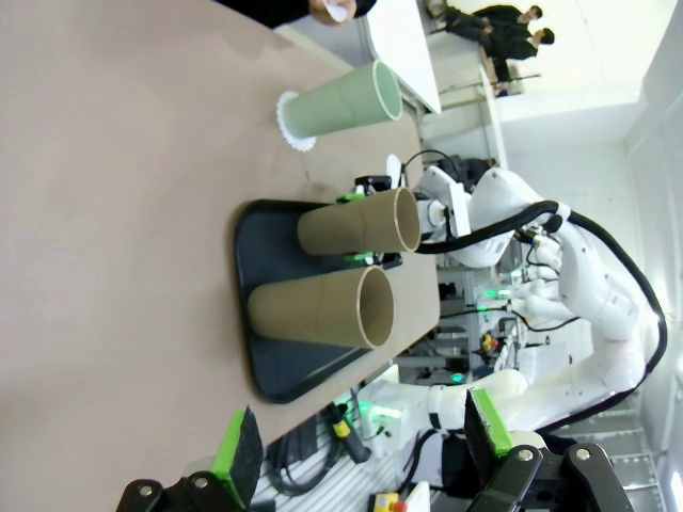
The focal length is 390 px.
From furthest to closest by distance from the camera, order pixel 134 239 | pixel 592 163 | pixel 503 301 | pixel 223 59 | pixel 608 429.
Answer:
1. pixel 592 163
2. pixel 608 429
3. pixel 503 301
4. pixel 223 59
5. pixel 134 239

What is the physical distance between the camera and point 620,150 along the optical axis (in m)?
3.672

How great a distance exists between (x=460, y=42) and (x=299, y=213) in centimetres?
360.5

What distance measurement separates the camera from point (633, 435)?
3.071 m

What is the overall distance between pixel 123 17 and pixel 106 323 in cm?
31.8

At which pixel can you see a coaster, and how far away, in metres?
(303, 143), 0.582 metres

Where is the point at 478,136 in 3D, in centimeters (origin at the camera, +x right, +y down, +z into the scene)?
(129.1, -119.2, 341.1)

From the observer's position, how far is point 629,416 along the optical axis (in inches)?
131.82

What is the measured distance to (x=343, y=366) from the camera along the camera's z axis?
602 millimetres

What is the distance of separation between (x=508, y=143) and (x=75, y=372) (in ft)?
14.047

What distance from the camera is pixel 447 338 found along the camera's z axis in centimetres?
245.5

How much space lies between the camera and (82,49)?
273mm

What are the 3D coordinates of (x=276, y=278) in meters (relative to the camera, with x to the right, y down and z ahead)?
(-0.086, 0.023, 0.502)

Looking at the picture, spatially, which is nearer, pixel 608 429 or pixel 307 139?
pixel 307 139

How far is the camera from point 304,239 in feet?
1.786

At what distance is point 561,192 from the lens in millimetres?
4106

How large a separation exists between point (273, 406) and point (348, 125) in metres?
0.394

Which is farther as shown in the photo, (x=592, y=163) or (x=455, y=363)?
(x=592, y=163)
